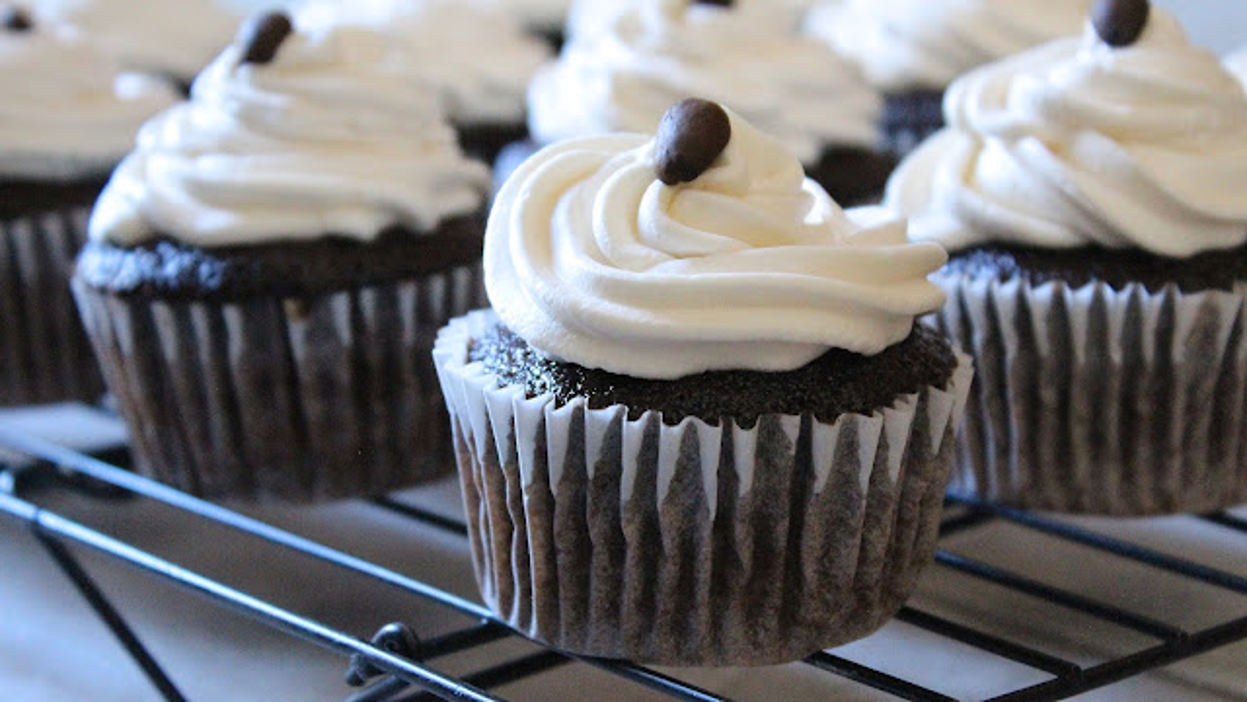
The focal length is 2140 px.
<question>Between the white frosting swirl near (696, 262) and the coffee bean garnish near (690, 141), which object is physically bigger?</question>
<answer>the white frosting swirl</answer>
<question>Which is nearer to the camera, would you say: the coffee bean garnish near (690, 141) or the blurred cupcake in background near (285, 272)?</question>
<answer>the coffee bean garnish</answer>
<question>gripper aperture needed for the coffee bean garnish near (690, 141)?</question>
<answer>0.8 cm</answer>
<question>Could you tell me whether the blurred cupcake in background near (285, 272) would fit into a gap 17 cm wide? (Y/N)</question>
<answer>Y</answer>
